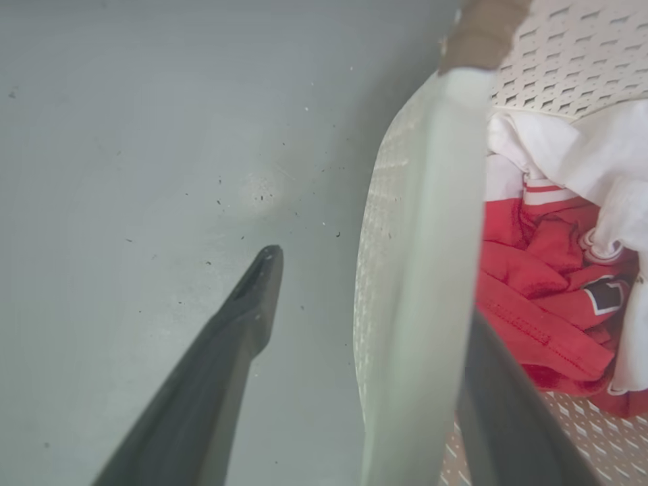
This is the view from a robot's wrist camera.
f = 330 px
Tell which is farther away: pixel <40, 447> or pixel <582, 426>.
=> Pixel <40, 447>.
Tell which is farther away: pixel <603, 52> or pixel <642, 435>.
=> Pixel <642, 435>.
How far is pixel <148, 297> from me, looking through this camera, in inches?
=> Roughly 9.7 in.
Checking: how far is pixel <158, 304> from my camera right now, in inches?
=> Roughly 9.7 in.
